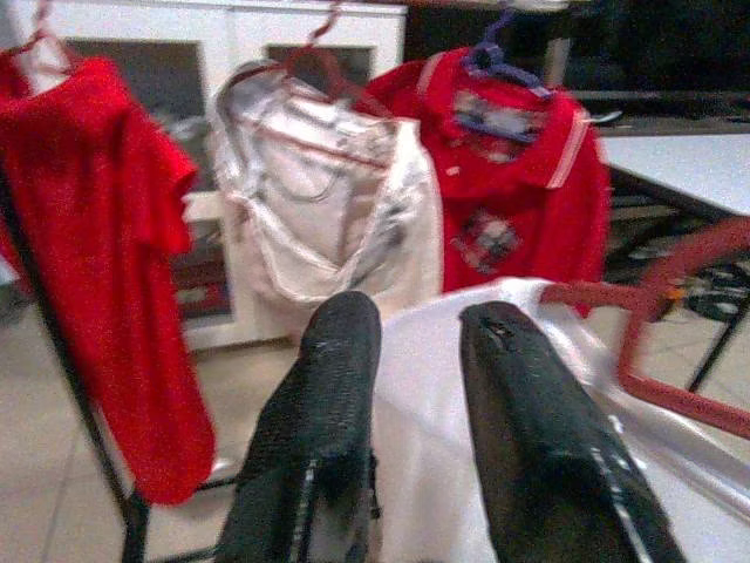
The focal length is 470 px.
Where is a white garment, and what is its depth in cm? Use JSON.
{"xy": [334, 223], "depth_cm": 64.5}
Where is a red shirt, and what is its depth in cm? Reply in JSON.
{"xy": [100, 182], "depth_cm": 49.8}
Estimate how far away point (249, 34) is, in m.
0.93
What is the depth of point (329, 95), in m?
0.60
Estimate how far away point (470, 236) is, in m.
0.71
